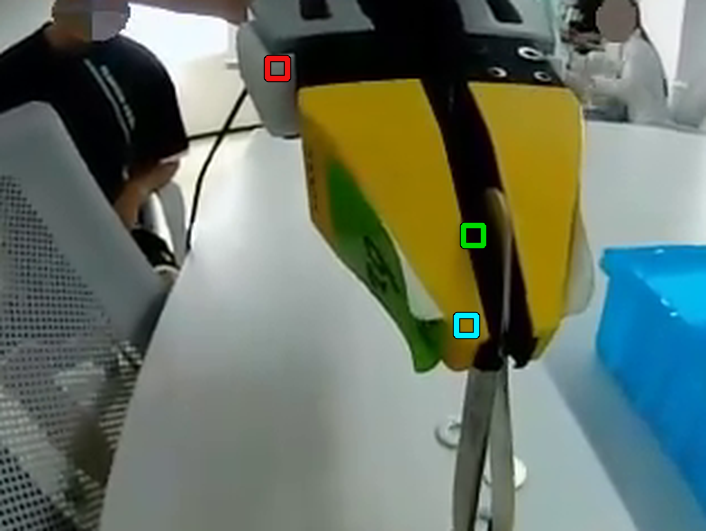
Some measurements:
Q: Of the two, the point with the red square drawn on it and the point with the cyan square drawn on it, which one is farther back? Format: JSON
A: {"result": "point with the red square drawn on it"}
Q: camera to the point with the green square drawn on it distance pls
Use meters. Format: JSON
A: {"result_m": 0.068}
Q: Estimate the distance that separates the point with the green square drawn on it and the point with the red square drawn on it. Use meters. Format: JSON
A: {"result_m": 0.054}
